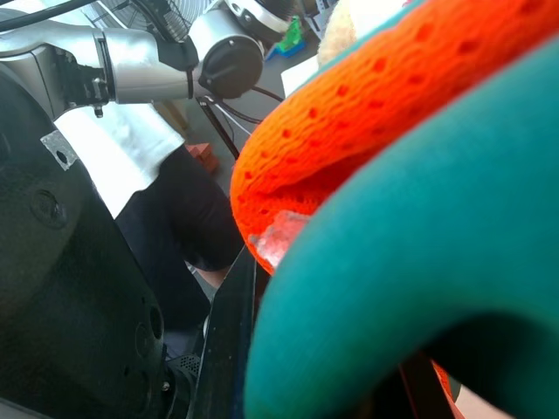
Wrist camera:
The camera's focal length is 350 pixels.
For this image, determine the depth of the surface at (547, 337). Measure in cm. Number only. 5.4
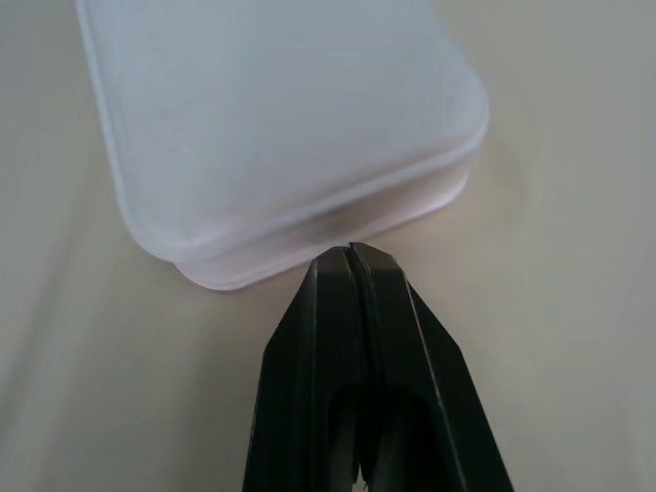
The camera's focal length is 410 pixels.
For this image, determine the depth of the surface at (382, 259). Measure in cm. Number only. 7.7
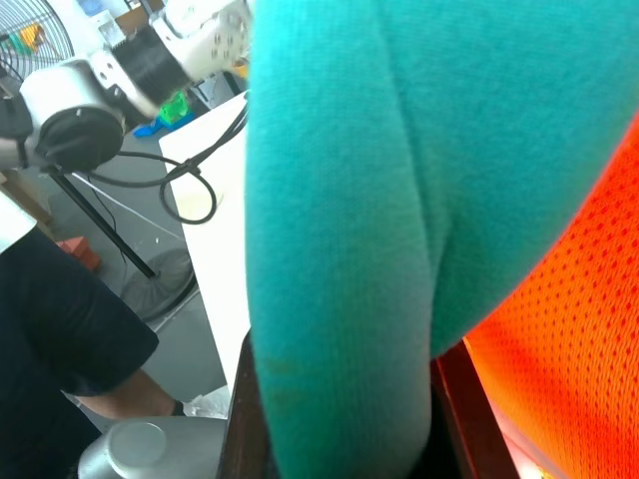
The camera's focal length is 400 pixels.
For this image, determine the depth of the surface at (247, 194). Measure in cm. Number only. 5.3
